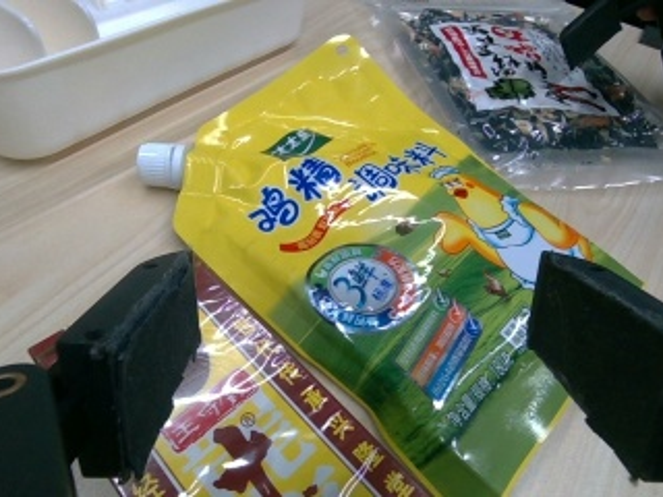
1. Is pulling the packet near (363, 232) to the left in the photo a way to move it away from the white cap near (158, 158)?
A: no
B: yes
A
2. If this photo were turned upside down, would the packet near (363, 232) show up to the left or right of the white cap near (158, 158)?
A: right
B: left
B
